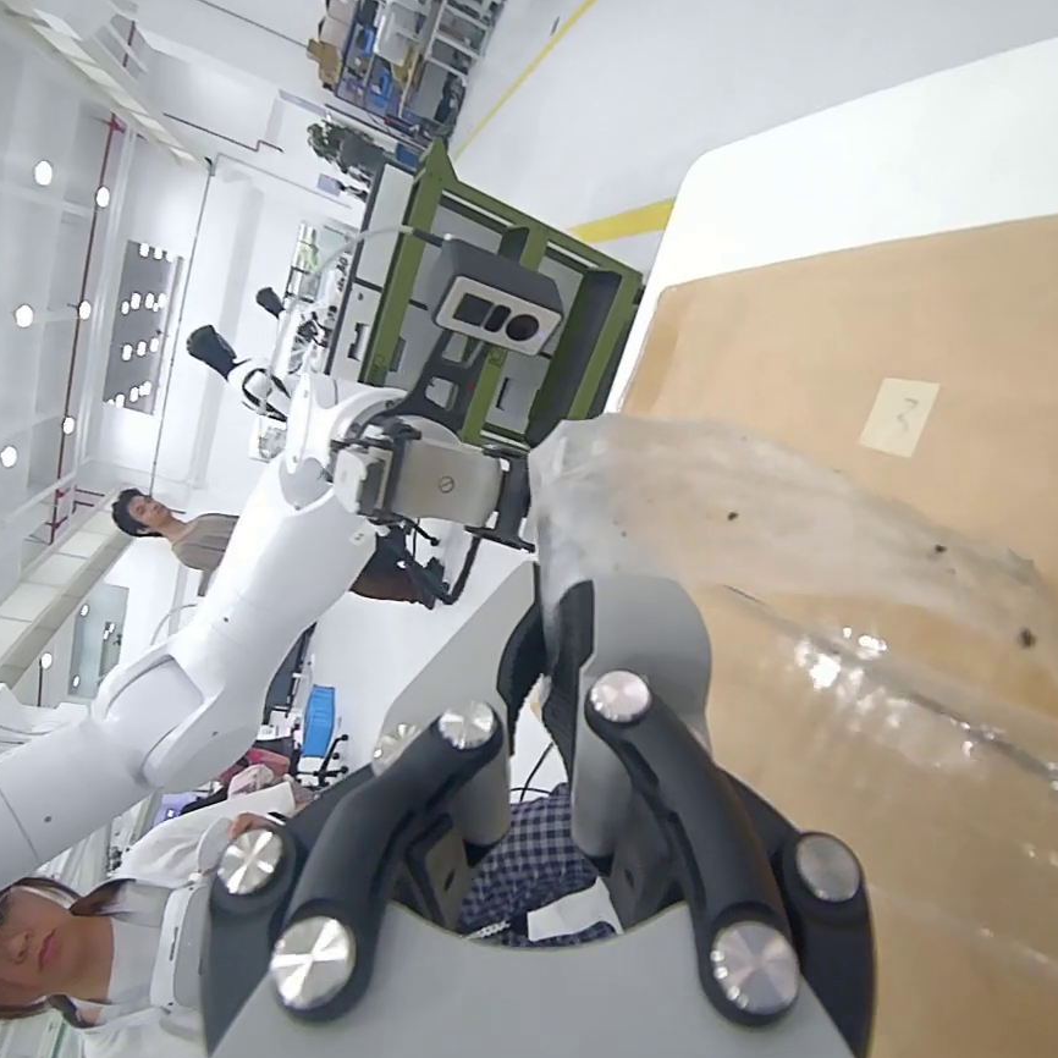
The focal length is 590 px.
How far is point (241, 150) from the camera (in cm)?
542.9
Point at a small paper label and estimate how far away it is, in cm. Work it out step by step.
Position in the image: (902, 408)
Edges: (884, 451), (913, 380)
Apparent size = sqrt((913 - 884)^2 + (451 - 380)^2) = 77 px
Actual size ≈ 2.1 cm
Depth = focal length * actual size / apparent size = 590 * 2.1 / 77 = 16.1 cm
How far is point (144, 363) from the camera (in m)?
5.680
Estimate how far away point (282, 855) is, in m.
0.069
